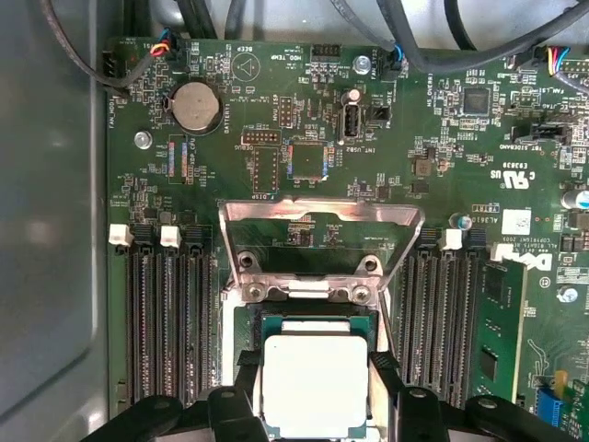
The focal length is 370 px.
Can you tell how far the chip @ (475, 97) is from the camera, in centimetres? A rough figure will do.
16
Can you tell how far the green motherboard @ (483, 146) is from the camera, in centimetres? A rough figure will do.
17
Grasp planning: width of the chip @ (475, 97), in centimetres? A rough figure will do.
1
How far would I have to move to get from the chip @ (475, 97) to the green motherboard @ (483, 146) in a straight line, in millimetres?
23
